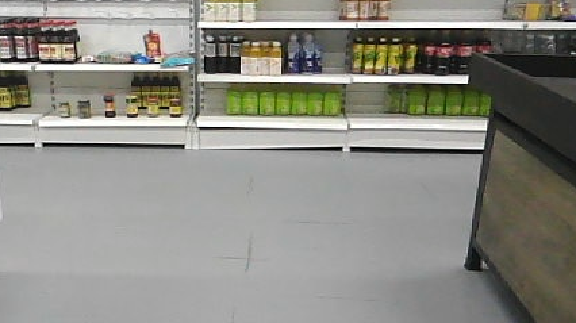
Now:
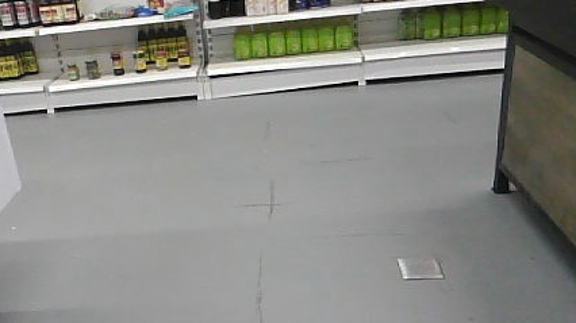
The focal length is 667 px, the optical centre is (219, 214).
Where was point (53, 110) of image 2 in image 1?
[41, 144]
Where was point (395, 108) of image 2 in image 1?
[376, 177]
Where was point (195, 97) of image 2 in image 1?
[182, 146]
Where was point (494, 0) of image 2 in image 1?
[477, 84]
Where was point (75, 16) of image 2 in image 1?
[72, 56]
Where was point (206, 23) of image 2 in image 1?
[200, 76]
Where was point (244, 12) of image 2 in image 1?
[238, 70]
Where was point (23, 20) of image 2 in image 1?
[21, 55]
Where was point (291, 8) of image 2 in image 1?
[283, 71]
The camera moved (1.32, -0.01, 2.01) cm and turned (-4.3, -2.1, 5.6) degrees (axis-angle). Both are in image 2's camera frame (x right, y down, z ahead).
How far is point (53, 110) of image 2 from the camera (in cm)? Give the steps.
Same point in image 1: (41, 144)
Lens distortion: small
With the camera's turn undone = (41, 144) rotated by (4.3, 2.1, -5.6) degrees = (57, 110)
Parallax in x = 57 − 53 = 4 px, too small to triangulate
Estimated depth ≈ 398.5 cm
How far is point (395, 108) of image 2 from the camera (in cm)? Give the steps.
Same point in image 1: (376, 177)
Lens distortion: small
With the camera's turn undone = (376, 177) rotated by (4.3, 2.1, -5.6) degrees = (396, 109)
Parallax in x = 396 − 395 = 1 px, too small to triangulate
Estimated depth ≈ 335.2 cm
